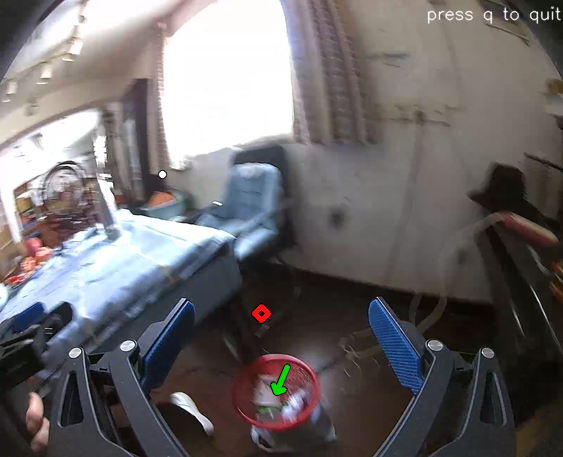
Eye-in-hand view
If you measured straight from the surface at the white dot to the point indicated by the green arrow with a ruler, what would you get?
81.2 inches.
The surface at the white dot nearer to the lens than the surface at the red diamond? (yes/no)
No.
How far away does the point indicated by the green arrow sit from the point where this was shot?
18.9 inches.
